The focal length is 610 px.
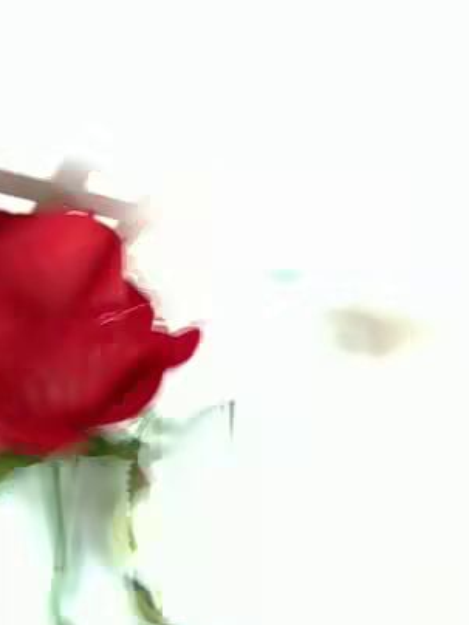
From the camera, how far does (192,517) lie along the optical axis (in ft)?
0.736

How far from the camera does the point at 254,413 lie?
24.3cm

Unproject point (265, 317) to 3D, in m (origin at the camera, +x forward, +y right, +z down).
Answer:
(0.251, 0.013, 0.003)

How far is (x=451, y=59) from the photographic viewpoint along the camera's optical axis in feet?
1.113

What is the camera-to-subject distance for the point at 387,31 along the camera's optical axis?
31.9 cm

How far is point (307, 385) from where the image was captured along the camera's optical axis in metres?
0.256

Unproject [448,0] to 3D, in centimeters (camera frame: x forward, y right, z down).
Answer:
(34.7, 12.0, -17.4)

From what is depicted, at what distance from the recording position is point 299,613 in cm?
23.5

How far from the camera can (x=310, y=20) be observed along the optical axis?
0.965ft

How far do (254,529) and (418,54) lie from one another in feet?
0.842

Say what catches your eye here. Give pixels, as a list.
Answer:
- red rose (31,338)

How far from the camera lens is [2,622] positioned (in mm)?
192
